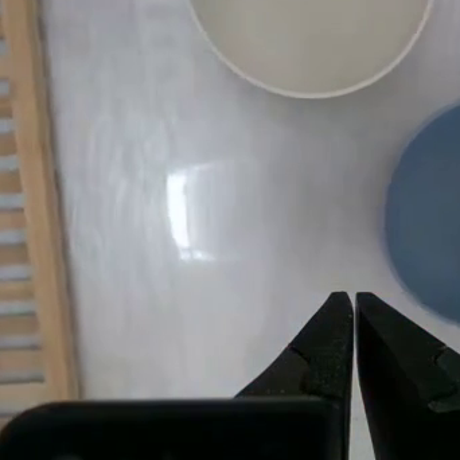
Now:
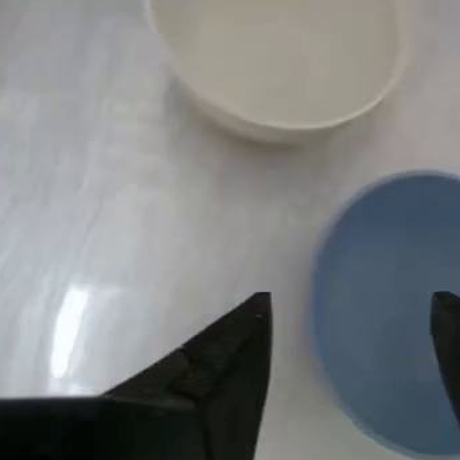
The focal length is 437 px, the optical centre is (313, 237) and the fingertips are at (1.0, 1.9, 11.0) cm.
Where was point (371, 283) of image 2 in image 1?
[439, 200]
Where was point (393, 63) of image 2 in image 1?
[424, 5]
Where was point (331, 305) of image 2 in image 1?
[405, 226]
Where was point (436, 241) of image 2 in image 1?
out of view
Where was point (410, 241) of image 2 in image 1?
out of view
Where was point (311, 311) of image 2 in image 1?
[388, 239]
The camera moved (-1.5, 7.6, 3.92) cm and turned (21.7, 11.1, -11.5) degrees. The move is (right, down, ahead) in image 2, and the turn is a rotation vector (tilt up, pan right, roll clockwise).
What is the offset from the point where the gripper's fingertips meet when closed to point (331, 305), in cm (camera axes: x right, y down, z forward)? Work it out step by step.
Same point in image 1: (405, 226)
Lens distortion: small
Corrected for the turn = (405, 226) rotated by (-21.7, -11.1, 11.5) degrees = (305, 407)
Disparity in y = 407 - 305 = 102 px
Pixels from centre = 407 - 237 = 170 px
Depth = (focal length · move down - pixels from centre · move ahead) / disparity = (437 · 7.6 - 170 · 3.92) / 102 = (3321.2 - 666.4) / 102 = 2654.8 / 102 = 26.0 cm
Right of the camera = (x - centre x) · depth / focal length = (331 - 313) · 26.0 / 437 = 1.1 cm
Down from the camera = (y - centre y) · depth / focal length = (305 - 237) · 26.0 / 437 = 4.0 cm
Offset = (right, down, depth) - fingertips = (1.1, 4.0, 26.0) - (1.0, 1.9, 11.0) = (0.1, 2.1, 15.0) cm
Between the fingers? no
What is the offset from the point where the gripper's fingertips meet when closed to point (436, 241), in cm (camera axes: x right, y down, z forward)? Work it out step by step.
Same point in image 1: out of view, so can't triangulate
Estimated depth ≈ 29.0 cm
Right of the camera = (x - centre x) · depth / focal length = (436 - 313) · 29.0 / 437 = 8.2 cm
Down from the camera = (y - centre y) · depth / focal length = (241 - 237) · 29.0 / 437 = 0.3 cm
Offset = (right, down, depth) - fingertips = (8.2, 0.3, 29.0) - (1.0, 1.9, 11.0) = (7.2, -1.6, 18.0) cm
Between the fingers? no
